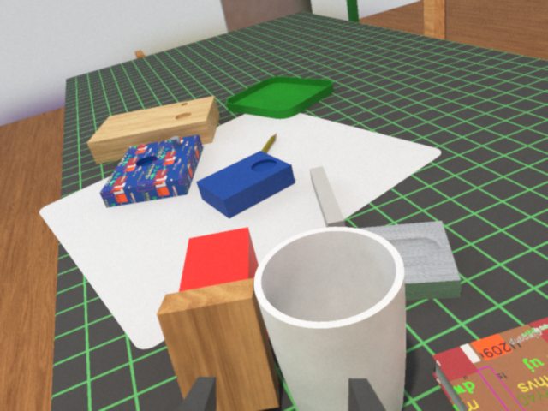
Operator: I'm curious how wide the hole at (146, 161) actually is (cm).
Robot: 3.3
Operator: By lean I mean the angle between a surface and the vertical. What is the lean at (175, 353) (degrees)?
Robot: 14
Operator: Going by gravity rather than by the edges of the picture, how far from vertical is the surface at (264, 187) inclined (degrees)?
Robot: 0
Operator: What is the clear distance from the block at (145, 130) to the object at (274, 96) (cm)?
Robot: 2.4
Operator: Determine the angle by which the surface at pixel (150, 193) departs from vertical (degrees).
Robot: 0
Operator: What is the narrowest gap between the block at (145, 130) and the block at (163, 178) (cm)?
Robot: 1.5
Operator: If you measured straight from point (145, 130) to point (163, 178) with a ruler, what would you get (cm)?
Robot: 16.5
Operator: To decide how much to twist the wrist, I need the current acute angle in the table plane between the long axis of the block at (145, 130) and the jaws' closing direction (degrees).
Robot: 1
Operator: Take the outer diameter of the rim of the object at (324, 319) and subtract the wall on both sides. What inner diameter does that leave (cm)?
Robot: 7.6
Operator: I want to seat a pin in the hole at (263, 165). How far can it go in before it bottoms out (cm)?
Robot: 0.5
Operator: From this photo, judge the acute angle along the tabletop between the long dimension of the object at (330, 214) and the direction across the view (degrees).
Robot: 85
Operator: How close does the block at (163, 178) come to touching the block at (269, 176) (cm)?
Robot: 3.0
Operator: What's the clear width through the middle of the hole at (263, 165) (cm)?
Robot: 3.3
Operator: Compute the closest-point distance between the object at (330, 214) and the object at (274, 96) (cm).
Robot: 23.2
